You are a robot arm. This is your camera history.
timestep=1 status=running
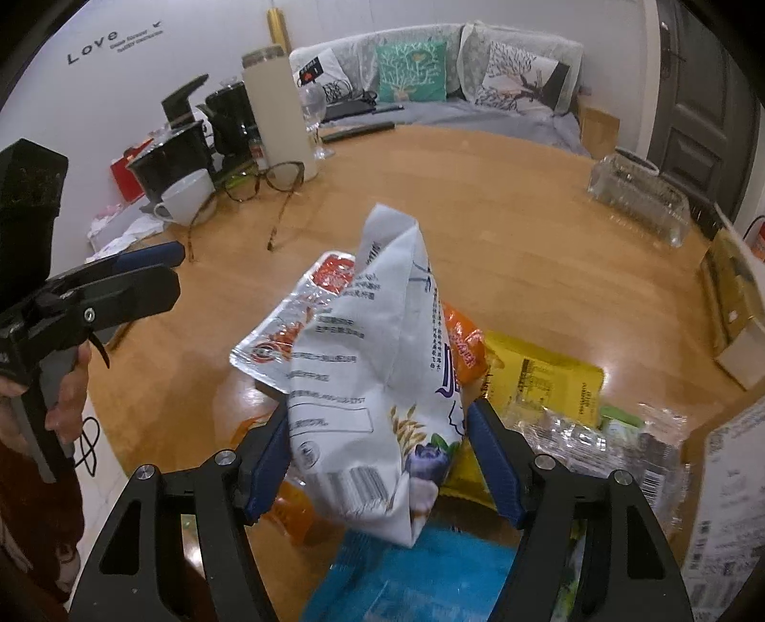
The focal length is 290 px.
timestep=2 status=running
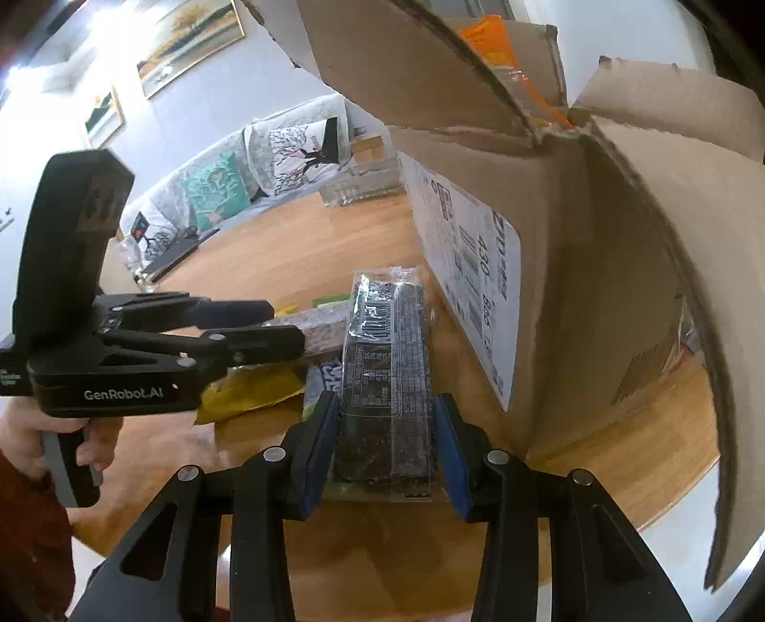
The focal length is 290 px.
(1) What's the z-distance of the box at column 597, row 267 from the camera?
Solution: 0.043 meters
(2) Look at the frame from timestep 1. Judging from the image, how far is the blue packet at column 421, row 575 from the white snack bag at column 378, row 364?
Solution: 0.081 meters
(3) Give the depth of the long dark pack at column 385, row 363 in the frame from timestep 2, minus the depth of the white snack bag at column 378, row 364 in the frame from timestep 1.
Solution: 0.035 meters
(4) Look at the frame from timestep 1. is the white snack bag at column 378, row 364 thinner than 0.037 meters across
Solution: no
